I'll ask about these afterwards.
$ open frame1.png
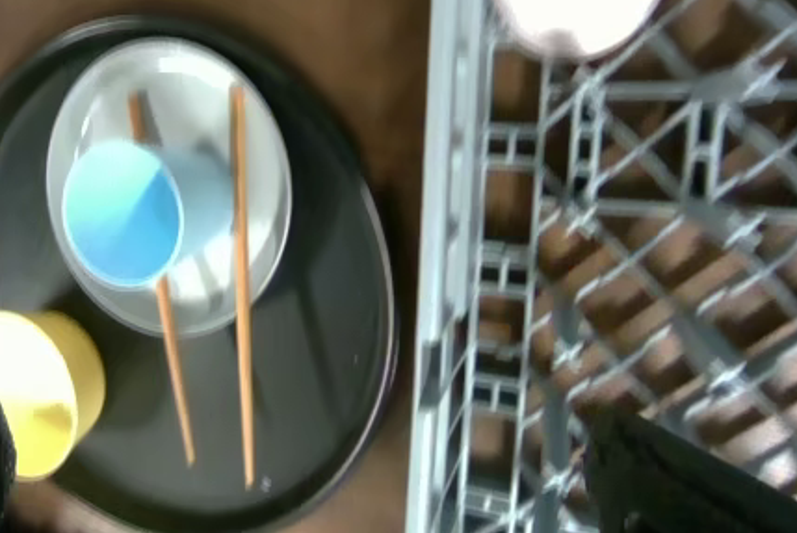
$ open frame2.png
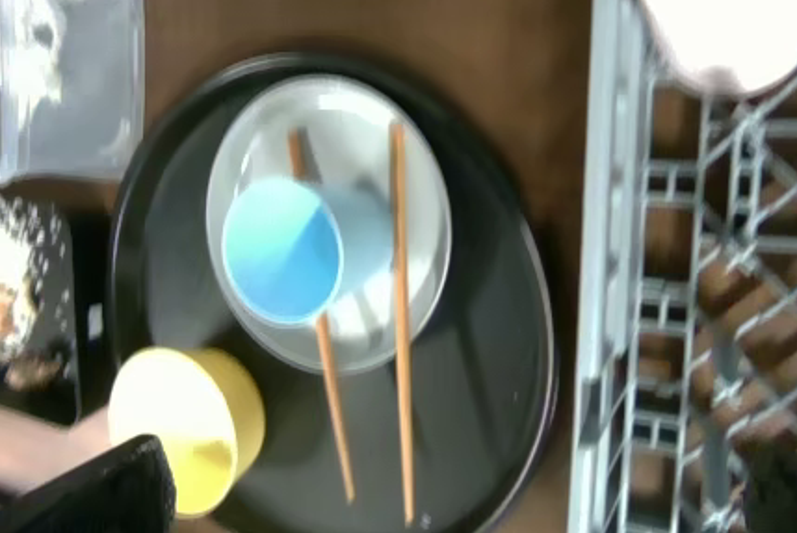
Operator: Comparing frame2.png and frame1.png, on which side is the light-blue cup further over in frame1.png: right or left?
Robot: Left.
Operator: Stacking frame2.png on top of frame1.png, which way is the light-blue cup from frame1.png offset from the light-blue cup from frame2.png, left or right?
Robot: Left.
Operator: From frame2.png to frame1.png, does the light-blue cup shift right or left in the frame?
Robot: Left.
